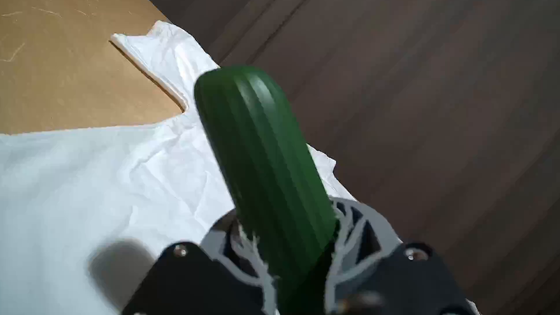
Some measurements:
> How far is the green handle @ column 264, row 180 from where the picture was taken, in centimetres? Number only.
8.7
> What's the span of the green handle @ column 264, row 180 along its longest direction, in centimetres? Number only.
7.2
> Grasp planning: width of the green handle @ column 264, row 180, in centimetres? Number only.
2.9
